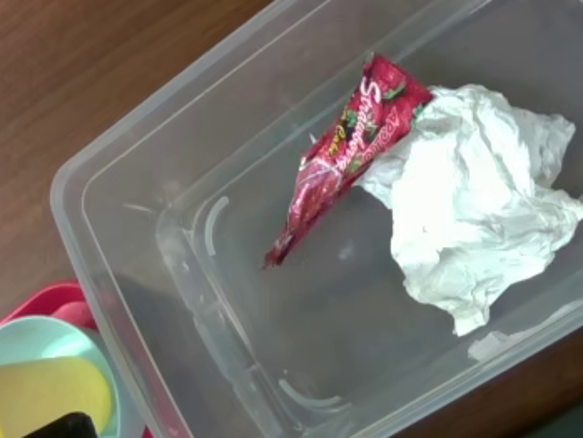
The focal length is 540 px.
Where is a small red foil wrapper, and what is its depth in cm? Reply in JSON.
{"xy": [390, 99], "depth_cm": 29.5}
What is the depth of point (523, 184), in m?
0.276
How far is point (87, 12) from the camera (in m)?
0.396
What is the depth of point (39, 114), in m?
0.396
